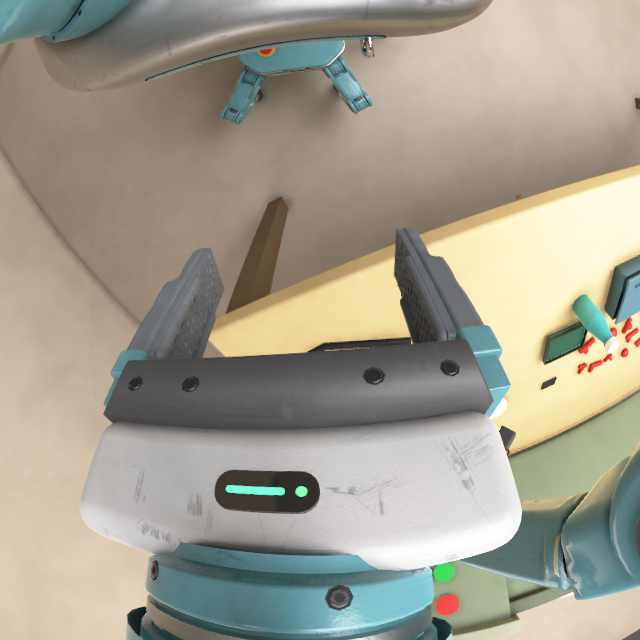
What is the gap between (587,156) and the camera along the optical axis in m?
0.822

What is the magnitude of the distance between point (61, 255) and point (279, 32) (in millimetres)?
1610

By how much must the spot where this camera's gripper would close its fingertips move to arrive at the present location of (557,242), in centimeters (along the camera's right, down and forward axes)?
(42.4, -10.4, 23.3)

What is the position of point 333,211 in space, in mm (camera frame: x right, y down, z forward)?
(54, -434, 1119)

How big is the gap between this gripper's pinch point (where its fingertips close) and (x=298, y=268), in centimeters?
117.2

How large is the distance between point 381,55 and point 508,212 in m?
0.807

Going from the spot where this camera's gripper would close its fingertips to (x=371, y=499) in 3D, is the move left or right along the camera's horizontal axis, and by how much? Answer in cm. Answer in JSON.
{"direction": "right", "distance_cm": 1.7}

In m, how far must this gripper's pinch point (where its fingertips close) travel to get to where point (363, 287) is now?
0.315

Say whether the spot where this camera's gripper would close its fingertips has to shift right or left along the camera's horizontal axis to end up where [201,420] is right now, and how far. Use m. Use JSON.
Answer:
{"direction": "left", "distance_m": 0.017}

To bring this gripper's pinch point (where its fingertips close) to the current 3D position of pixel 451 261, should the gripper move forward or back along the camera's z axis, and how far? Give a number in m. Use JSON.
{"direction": "forward", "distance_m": 0.270}

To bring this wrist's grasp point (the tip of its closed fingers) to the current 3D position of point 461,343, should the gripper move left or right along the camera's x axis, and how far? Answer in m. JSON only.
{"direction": "right", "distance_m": 0.043}

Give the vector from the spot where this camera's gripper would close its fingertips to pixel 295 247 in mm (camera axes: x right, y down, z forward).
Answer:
(-97, -279, 1079)

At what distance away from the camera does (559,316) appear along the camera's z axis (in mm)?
500

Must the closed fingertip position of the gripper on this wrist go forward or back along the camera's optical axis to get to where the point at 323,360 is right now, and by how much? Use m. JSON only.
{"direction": "back", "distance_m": 0.083}

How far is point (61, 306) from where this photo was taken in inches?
41.01

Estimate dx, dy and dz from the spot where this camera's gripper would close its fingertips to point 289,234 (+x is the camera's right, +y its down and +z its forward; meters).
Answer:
(-0.119, -0.325, 1.037)

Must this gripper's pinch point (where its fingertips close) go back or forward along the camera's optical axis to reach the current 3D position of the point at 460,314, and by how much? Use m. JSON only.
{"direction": "back", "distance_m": 0.063}

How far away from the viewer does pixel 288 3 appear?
5.26 inches

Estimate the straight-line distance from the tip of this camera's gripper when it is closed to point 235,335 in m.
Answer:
0.406

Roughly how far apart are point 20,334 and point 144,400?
57.12 inches
